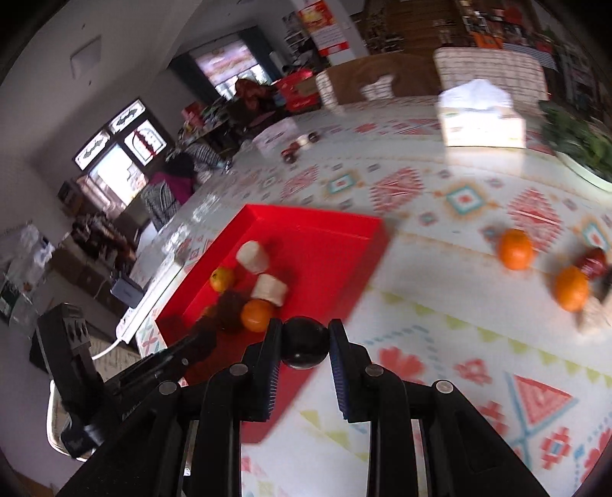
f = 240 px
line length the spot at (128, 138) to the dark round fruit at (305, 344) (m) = 5.693
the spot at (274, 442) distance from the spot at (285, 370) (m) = 0.075
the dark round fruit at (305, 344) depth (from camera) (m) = 0.105
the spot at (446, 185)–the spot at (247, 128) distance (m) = 3.465
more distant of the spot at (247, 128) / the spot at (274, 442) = spot at (247, 128)
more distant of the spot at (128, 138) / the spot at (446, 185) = spot at (128, 138)
